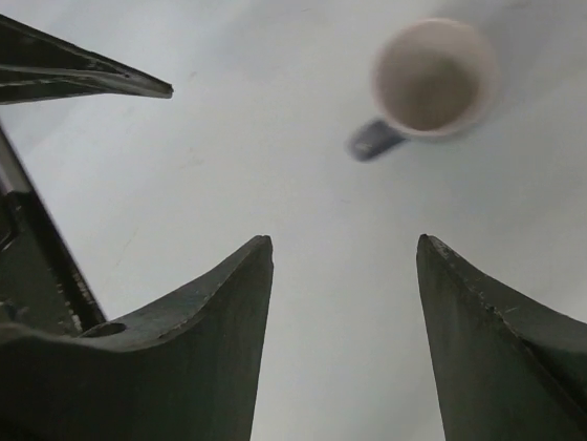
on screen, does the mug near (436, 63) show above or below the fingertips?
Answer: above
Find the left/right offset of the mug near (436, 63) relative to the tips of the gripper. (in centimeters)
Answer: 5.8cm right
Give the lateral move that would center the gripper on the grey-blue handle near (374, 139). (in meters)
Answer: 0.022m right
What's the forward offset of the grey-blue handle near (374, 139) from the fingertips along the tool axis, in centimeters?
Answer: 16.7cm
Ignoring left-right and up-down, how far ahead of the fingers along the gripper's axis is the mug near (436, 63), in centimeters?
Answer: 16.5cm
